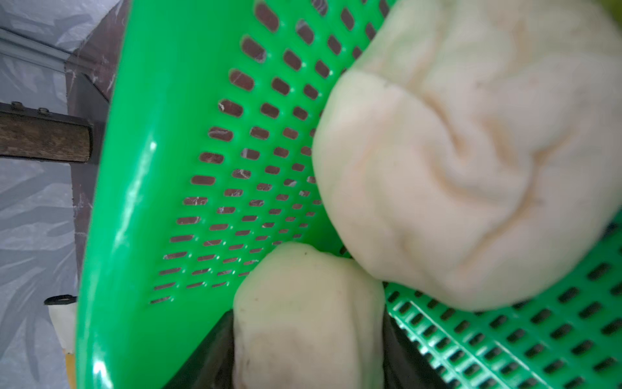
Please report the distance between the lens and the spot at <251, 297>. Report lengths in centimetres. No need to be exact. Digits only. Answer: 8
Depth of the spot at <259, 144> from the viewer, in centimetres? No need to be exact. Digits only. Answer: 7
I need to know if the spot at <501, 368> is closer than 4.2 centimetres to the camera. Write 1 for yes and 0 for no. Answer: 0
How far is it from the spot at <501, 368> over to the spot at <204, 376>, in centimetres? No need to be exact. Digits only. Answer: 12
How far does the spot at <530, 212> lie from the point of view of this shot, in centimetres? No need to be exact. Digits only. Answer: 4
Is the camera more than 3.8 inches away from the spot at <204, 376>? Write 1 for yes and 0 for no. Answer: 0
